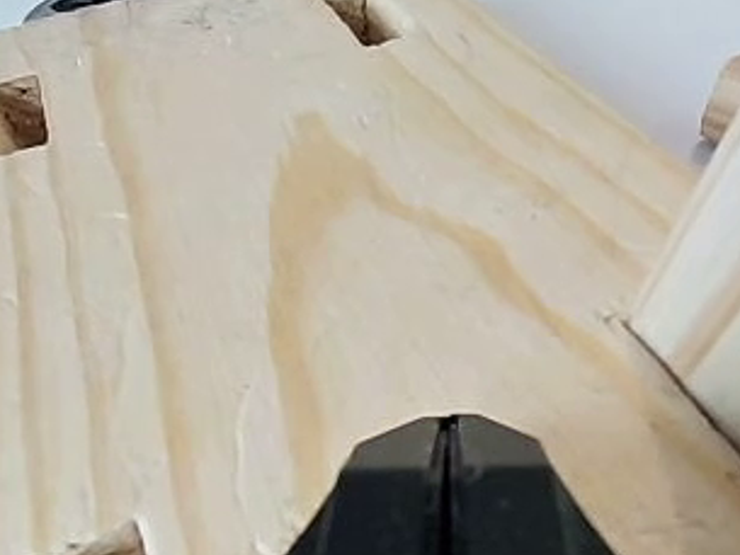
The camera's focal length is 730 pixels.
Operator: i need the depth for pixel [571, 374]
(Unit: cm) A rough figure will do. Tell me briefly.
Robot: Pixel [571, 374] is at a depth of 11 centimeters.
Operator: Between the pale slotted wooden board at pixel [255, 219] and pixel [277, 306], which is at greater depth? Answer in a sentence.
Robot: Out of the pale slotted wooden board at pixel [255, 219] and pixel [277, 306], the one further from the camera is the pale slotted wooden board at pixel [255, 219].
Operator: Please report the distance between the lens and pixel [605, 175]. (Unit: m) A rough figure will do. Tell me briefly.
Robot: Pixel [605, 175] has a depth from the camera of 0.14 meters.
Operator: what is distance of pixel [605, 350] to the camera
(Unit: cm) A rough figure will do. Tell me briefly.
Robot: Along the camera's viewing axis, pixel [605, 350] is 11 centimeters out.
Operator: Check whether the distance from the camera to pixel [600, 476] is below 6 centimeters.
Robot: no
